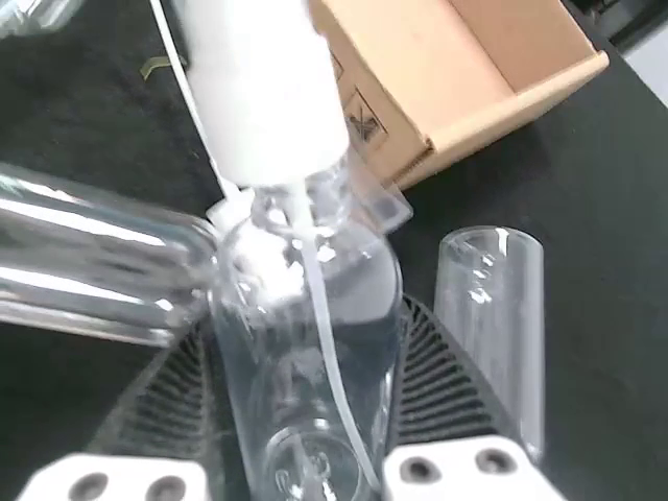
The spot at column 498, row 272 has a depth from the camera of 18.3 cm.
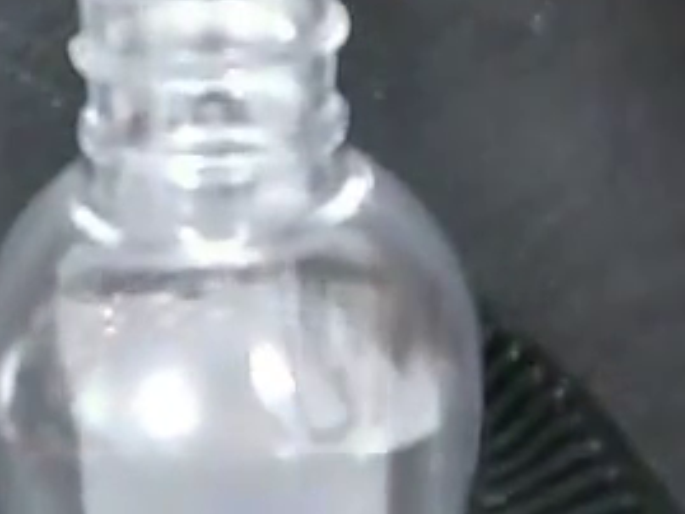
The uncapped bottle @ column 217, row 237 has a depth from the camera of 10.6 cm.
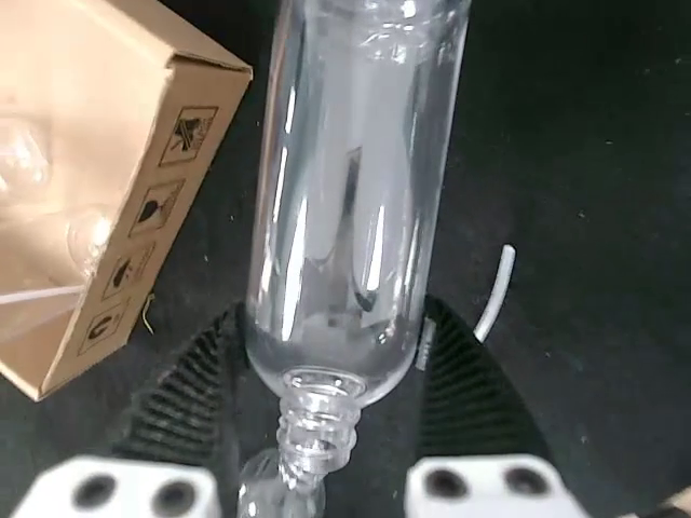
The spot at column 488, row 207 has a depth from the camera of 17.5 cm.
